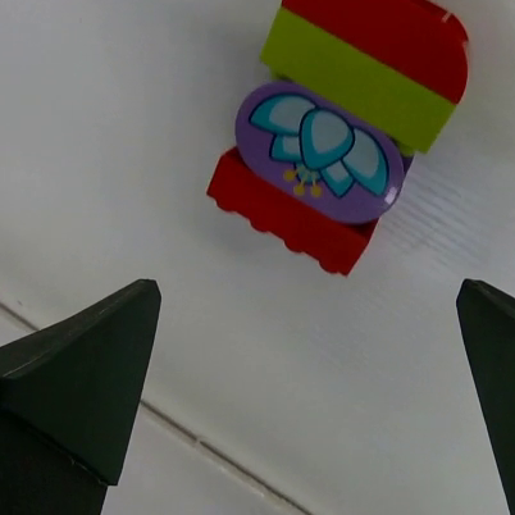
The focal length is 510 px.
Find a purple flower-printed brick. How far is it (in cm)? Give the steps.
Position in the image: (300, 142)
Edges: (240, 107), (395, 198)
Size in the image = sqrt((395 - 240)^2 + (198 - 107)^2) = 180 px
True size ≈ 6.1 cm
Depth = focal length * true size / size in the image = 510 * 6.1 / 180 = 17.3 cm
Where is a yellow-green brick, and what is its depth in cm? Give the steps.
Position in the image: (302, 53)
Edges: (269, 35), (439, 130)
Size in the image = sqrt((439 - 269)^2 + (130 - 35)^2) = 195 px
True size ≈ 6.2 cm
Depth = focal length * true size / size in the image = 510 * 6.2 / 195 = 16.2 cm
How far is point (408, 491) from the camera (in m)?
0.277
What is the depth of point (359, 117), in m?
0.163
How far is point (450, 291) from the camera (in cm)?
21.6
